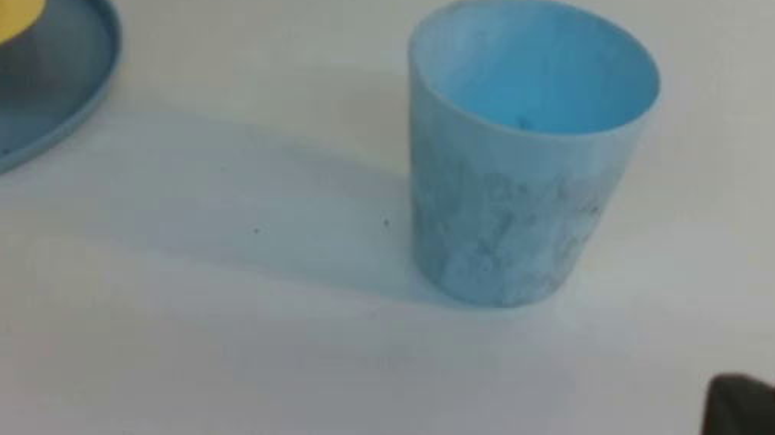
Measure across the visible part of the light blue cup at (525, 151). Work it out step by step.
Actual span ≈ 6.9 cm
Opposite edges: (411, 151), (631, 151)
Apparent span = 631 - 411 = 220 px
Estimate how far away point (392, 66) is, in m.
0.441
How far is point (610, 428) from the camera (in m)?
0.298
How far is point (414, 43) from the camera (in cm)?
29.2
